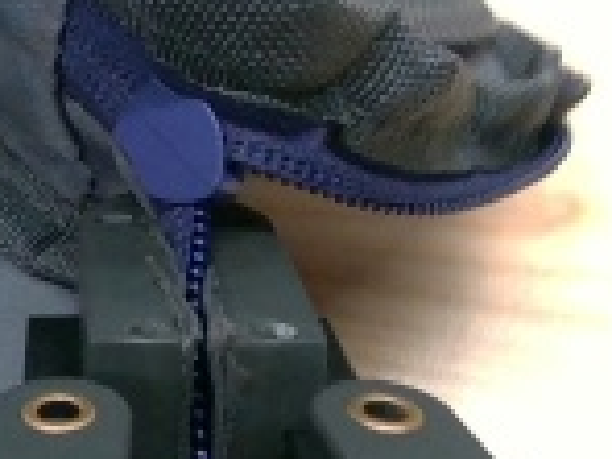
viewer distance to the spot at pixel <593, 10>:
183 millimetres
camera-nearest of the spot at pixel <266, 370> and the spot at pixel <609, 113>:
the spot at pixel <266, 370>
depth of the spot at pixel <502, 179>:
112 millimetres
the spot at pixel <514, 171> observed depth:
113 millimetres
